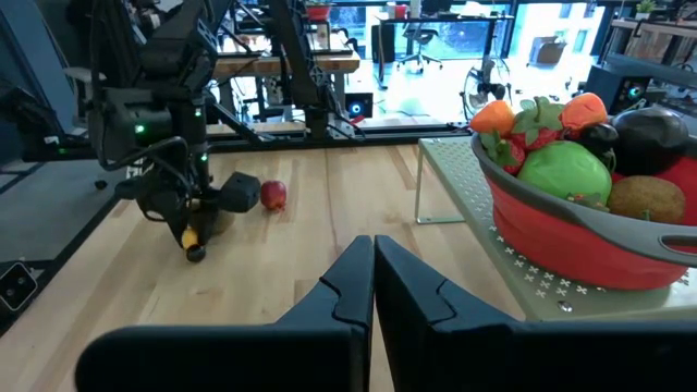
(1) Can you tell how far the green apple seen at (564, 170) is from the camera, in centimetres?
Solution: 26.0
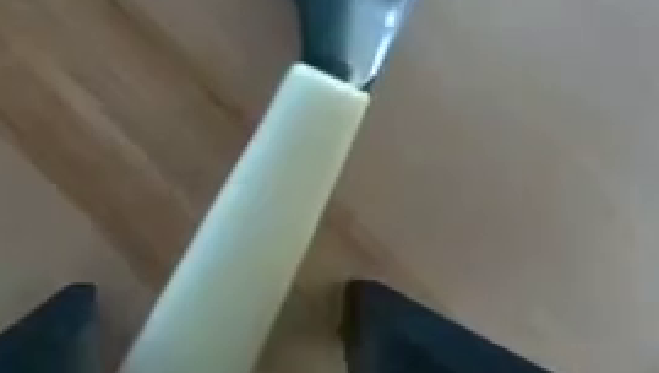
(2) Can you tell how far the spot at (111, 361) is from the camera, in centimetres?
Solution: 10.6
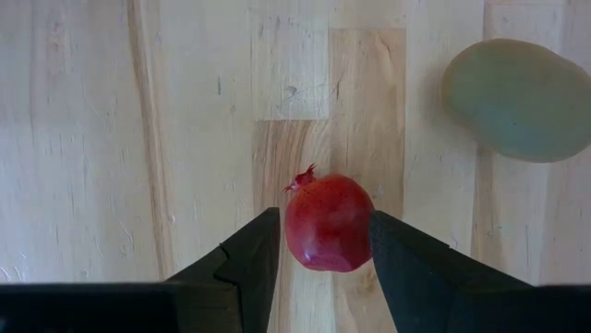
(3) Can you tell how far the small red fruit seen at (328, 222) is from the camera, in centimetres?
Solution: 13.0
